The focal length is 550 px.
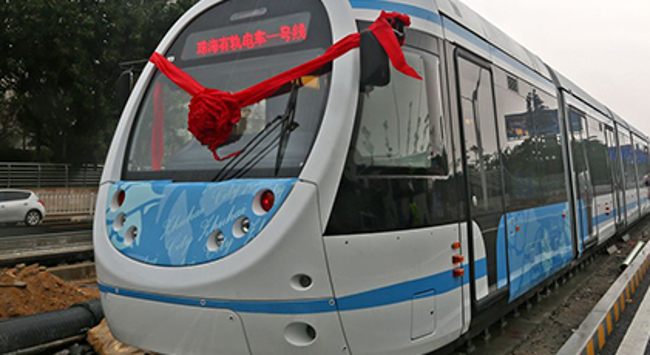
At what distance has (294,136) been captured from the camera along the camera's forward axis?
11.6 feet

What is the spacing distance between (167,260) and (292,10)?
77.5 inches

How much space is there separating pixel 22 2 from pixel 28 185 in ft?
30.4

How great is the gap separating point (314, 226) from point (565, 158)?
586 cm

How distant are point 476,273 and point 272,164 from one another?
6.39 ft

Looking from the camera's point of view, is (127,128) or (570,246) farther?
(570,246)

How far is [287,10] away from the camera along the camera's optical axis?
13.0ft

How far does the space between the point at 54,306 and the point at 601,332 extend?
6.08 m

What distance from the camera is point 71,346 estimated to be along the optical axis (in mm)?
5120

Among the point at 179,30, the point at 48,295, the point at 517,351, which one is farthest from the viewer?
the point at 48,295

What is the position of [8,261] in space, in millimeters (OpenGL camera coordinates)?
(-5432, -1439, -9212)

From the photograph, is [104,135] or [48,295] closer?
[48,295]

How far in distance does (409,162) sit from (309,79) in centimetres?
89

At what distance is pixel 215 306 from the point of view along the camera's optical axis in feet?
10.8

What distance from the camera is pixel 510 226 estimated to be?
5224 millimetres

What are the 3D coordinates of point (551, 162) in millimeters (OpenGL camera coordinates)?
(2890, 197, -7138)

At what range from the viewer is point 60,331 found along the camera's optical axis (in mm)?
5103

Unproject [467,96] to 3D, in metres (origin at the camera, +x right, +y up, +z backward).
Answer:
(1.23, 0.71, -4.78)

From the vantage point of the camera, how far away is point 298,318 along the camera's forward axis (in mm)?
3263

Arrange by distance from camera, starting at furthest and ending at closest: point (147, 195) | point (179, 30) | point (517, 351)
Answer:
point (517, 351) > point (179, 30) > point (147, 195)

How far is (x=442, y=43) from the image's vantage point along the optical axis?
4386mm

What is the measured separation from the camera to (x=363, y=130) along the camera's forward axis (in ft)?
11.7
